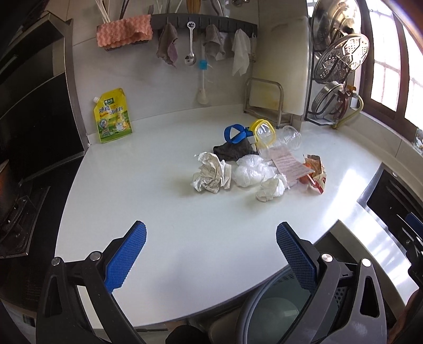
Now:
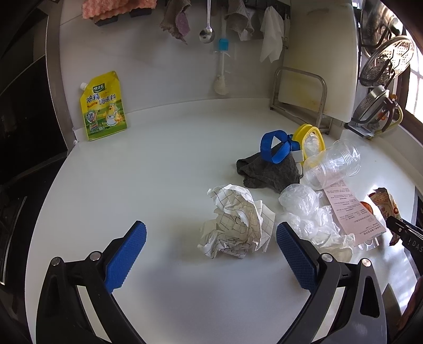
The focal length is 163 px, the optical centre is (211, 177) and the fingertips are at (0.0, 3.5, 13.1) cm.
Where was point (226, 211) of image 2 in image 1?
[204, 162]
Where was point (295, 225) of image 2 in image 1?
[244, 171]
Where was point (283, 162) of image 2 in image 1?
[240, 143]
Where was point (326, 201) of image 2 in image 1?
[273, 165]
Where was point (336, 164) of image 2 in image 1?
[280, 142]
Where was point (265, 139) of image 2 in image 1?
[227, 129]
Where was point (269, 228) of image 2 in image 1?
[229, 174]
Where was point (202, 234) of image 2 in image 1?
[192, 180]
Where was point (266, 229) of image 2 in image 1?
[227, 174]
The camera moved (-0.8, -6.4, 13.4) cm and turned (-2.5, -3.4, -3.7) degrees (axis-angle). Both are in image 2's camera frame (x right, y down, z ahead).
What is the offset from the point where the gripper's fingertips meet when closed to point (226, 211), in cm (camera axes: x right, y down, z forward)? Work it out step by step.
Same point in image 1: (204, 162)
Lens distortion: small
Corrected for the turn = (204, 162) rotated by (2.5, 3.4, 3.7) degrees = (215, 155)
Parallax in y = 155 − 211 = -56 px
Pixels from centre = 155 − 177 = -22 px
Depth = (focal length × move down − pixels from centre × move ahead) ÷ parallax = (163 × (-6.4) − (-22) × 13.4) ÷ (-56) = (-1043.2 − (-294.8)) ÷ (-56) = -748.4 ÷ (-56) = 13.4 cm
Right of the camera = (x − centre x) × depth ÷ focal length = (226 − 211) × 13.4 ÷ 163 = 1.2 cm
Down from the camera = (y − centre y) × depth ÷ focal length = (211 − 177) × 13.4 ÷ 163 = 2.8 cm
From the fingertips = (right, down, depth) − fingertips = (1.2, 2.8, 13.4) − (0.0, 3.5, 13.1) = (1.2, -0.7, 0.3) cm
If I closed now, would that point be between the fingertips? yes
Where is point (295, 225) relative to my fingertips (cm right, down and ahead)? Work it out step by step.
Same point in image 1: (244, 171)
Lens distortion: too large to triangulate
Depth by eye ≈ 13.6 cm
Right of the camera ≈ 8.0 cm
Down from the camera ≈ 4.7 cm
From the fingertips = (right, down, depth) − fingertips = (8.0, 4.7, 13.6) − (0.0, 3.5, 13.1) = (8.0, 1.2, 0.5) cm
If I closed now, would that point be between the fingertips? no
